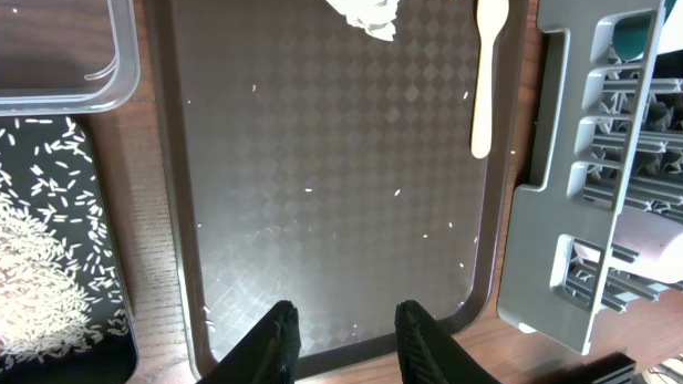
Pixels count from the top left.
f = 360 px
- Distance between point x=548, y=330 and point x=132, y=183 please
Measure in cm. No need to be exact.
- Roughly 40cm.
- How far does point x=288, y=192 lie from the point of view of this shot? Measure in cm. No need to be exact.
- Maybe 29cm.
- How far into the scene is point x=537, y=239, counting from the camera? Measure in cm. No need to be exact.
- Estimated at 36cm.
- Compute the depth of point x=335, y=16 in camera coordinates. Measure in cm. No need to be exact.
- 26cm from the camera.
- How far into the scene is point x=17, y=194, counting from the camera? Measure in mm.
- That's 219mm.
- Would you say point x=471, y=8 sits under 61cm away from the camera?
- yes
